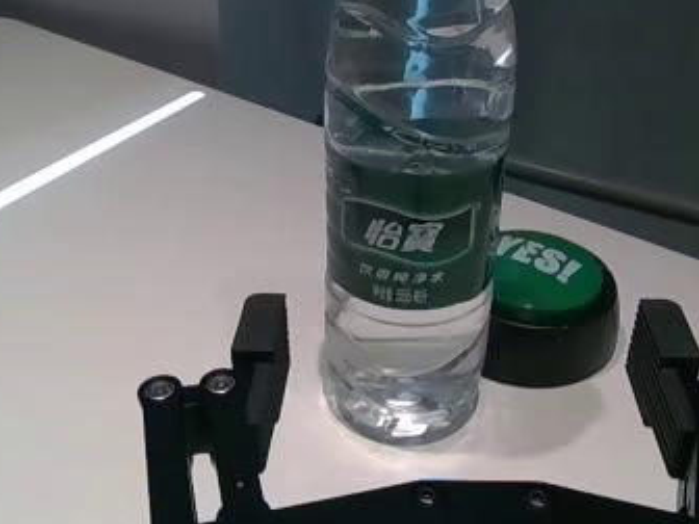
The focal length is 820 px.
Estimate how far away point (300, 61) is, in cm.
80.3
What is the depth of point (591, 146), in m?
1.003
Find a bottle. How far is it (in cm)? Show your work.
Pixel: (412, 190)
Opposite edges: (324, 116), (509, 119)
Size in pixels = √((509 - 324)² + (119 - 116)²) = 185 px
Physical size ≈ 6.1 cm
Depth = focal length · physical size / size in pixels = 820 · 6.1 / 185 = 27.0 cm
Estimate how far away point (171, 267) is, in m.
0.424
